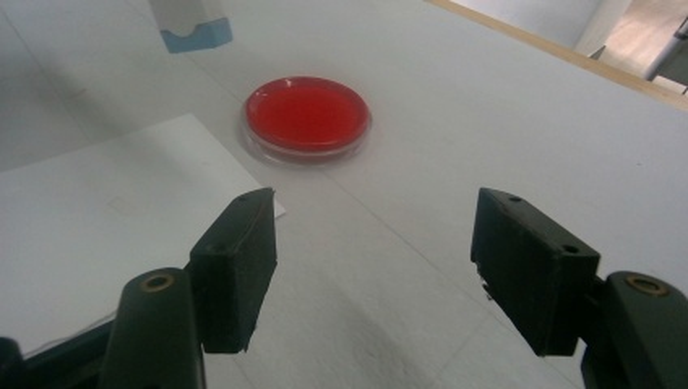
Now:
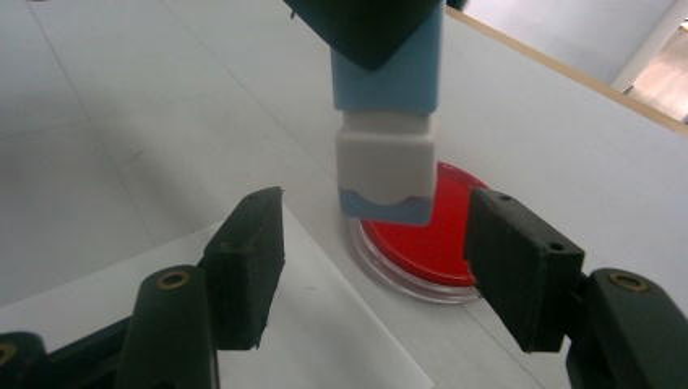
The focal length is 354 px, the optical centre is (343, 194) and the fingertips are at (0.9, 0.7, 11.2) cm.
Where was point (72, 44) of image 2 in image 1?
[27, 20]
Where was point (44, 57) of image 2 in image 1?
[5, 30]
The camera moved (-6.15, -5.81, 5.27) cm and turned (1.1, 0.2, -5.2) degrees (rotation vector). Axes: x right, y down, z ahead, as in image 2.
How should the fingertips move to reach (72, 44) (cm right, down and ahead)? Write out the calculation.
Same point in image 1: (27, 20)
Lens distortion: small
Without the rotation = (27, 20) rotated by (-1.1, -0.2, 5.2) degrees = (45, 0)
Shift in y = 0 - 44 = -44 px
Pixels from centre = 0 - 194 = -194 px
Depth = (focal length * move down - pixels from centre * move ahead) / shift = (354 * (-5.81) - (-194) * 5.27) / (-44) = (-2056.74 - (-1022.38)) / (-44) = -1034.36 / (-44) = 23.5 cm
Right of the camera: about -18.2 cm
Down from the camera: about -10.1 cm
From the fingertips = (right, down, depth) - fingertips = (-18.2, -10.1, 23.5) - (0.9, 0.7, 11.2) = (-19.1, -10.8, 12.3) cm
If I closed now, would that point be between the fingertips? no
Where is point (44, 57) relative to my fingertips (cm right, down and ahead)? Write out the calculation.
Same point in image 1: (5, 30)
Lens distortion: small
Without the rotation = (5, 30) rotated by (-1.1, -0.2, 5.2) degrees = (22, 8)
Shift in y = 8 - 57 = -49 px
Pixels from centre = 8 - 194 = -186 px
Depth = (focal length * move down - pixels from centre * move ahead) / shift = (354 * (-5.81) - (-186) * 5.27) / (-49) = (-2056.74 - (-980.22)) / (-49) = -1076.52 / (-49) = 22.0 cm
Right of the camera: about -18.8 cm
Down from the camera: about -8.6 cm
From the fingertips = (right, down, depth) - fingertips = (-18.8, -8.6, 22.0) - (0.9, 0.7, 11.2) = (-19.7, -9.3, 10.8) cm
If I closed now, would that point be between the fingertips? no
